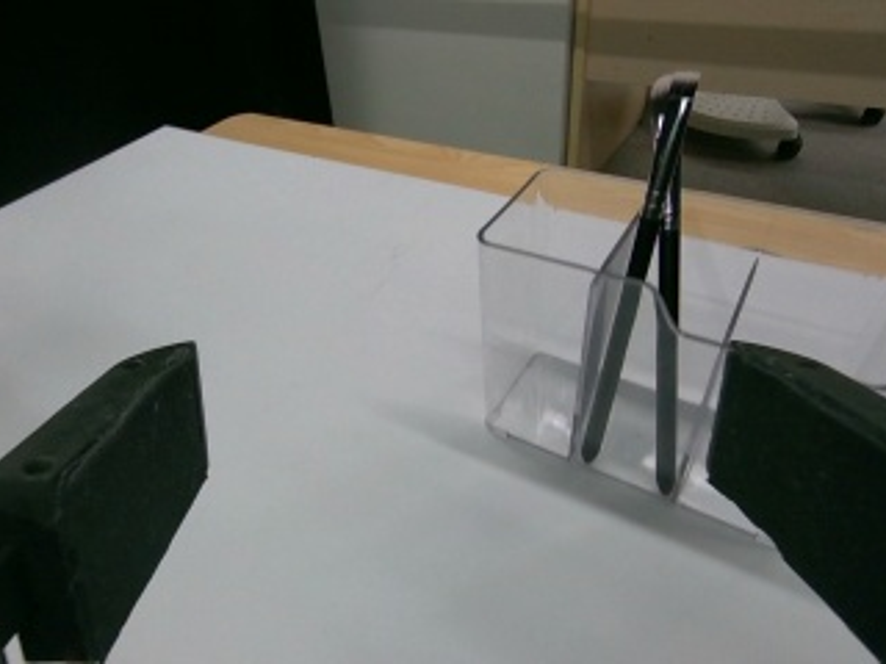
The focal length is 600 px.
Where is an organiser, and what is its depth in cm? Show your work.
Position in the image: (602, 374)
Edges: (661, 494), (710, 219)
Apparent span = sqrt((710 - 661)^2 + (494 - 219)^2) = 279 px
Real span ≈ 10.7 cm
Depth = focal length * real span / apparent span = 600 * 10.7 / 279 = 23.0 cm
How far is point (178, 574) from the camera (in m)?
0.235
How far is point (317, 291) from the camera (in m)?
0.369
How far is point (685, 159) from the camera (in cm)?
168.4
